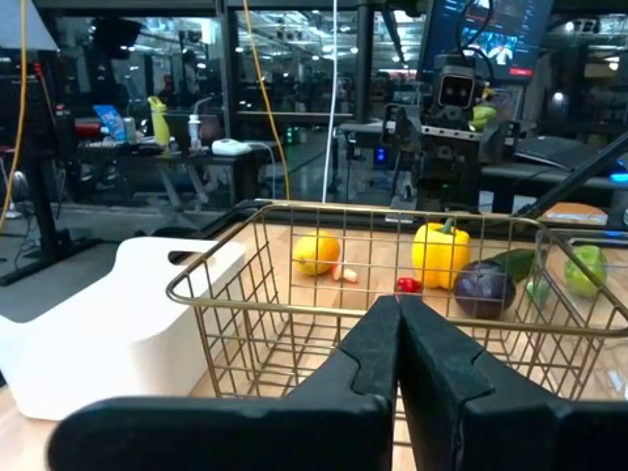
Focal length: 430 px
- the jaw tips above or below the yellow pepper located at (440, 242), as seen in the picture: below
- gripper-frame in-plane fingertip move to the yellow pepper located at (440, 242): right: 8.4 cm, then down: 12.3 cm
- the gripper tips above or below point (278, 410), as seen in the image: above
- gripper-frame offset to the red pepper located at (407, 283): right: 4.5 cm, then down: 17.0 cm, then forward: 37.1 cm
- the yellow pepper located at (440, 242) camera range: 51.4 cm
